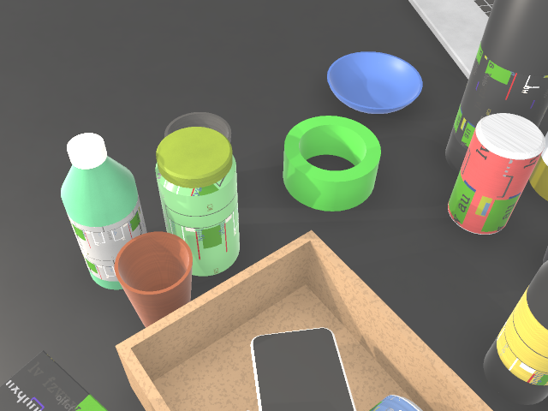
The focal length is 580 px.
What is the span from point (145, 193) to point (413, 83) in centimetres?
38.4

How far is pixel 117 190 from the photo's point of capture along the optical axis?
0.499 metres

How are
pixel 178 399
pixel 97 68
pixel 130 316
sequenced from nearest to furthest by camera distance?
pixel 178 399
pixel 130 316
pixel 97 68

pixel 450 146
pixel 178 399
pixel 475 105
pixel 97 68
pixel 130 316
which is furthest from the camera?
pixel 97 68

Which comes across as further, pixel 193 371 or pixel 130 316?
pixel 130 316

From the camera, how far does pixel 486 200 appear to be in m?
0.594

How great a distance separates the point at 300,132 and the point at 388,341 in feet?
0.897

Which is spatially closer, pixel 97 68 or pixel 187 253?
pixel 187 253

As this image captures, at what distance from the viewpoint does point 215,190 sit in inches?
19.72

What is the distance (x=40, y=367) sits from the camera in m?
0.360

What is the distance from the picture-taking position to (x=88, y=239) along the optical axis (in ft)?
1.714

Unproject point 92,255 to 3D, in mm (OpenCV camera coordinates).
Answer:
(-169, 47, 542)

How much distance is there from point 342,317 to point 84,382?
241mm

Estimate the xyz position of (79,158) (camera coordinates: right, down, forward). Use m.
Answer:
(-0.157, -0.038, 0.469)

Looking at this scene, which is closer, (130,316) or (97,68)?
(130,316)

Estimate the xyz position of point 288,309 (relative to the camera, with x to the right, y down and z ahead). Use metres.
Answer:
(0.014, 0.101, 0.566)

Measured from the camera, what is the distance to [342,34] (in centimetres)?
89.3

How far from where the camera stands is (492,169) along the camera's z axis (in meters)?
0.564

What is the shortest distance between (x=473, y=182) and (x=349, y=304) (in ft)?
0.614

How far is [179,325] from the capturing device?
0.483 metres

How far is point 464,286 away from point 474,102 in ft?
0.651

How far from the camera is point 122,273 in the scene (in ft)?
1.658

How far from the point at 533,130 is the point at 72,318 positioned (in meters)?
0.482
